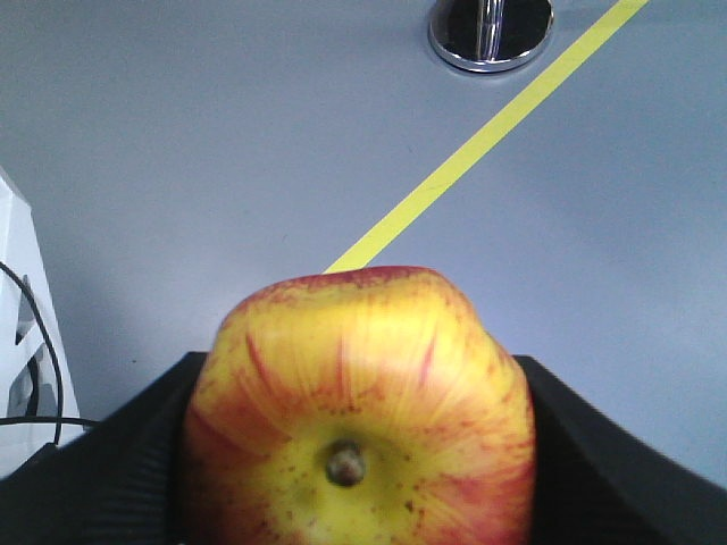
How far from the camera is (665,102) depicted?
130.0 centimetres

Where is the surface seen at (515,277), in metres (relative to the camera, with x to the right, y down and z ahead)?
(0.310, 0.053, 1.175)

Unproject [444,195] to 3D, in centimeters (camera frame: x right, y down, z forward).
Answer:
(17.8, -13.0, 128.1)

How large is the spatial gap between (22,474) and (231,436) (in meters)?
0.030

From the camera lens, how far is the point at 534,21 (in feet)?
4.625

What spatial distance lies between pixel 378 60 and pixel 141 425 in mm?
1490

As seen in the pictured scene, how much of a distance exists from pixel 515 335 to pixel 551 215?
0.286 metres

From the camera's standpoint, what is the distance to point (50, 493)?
72mm

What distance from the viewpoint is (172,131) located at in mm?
1456

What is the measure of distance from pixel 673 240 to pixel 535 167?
0.319 m

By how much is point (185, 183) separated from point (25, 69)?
0.677 metres

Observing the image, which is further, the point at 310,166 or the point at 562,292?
the point at 310,166

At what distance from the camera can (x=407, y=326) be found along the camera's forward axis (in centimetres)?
9.3

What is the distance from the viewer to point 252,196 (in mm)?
1340

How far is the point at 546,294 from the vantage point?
1151mm

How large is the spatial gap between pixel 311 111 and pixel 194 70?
0.374 m

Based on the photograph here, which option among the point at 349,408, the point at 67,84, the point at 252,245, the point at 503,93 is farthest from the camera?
the point at 67,84

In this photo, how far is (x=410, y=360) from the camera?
0.297ft

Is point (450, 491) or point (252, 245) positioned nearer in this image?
point (450, 491)

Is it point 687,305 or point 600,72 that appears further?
point 600,72

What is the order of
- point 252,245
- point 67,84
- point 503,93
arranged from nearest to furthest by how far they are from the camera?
point 252,245 → point 503,93 → point 67,84

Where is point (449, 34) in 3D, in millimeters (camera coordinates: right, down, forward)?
(208, -555, 1433)

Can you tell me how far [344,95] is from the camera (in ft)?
4.729
